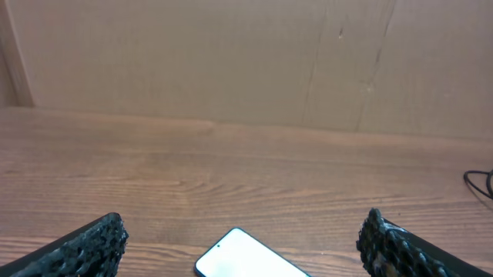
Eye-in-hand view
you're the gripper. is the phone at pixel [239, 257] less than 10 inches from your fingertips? Yes.
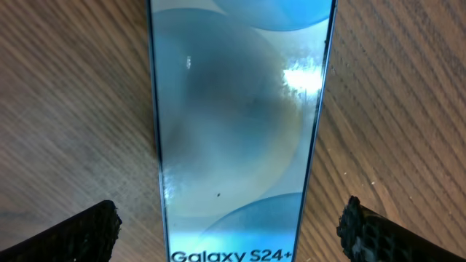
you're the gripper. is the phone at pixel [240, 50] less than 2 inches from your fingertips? No.
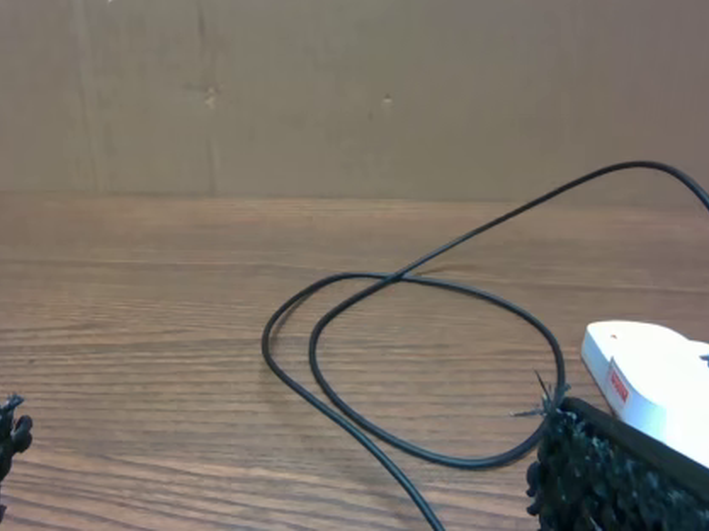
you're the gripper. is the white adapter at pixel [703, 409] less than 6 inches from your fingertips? No.
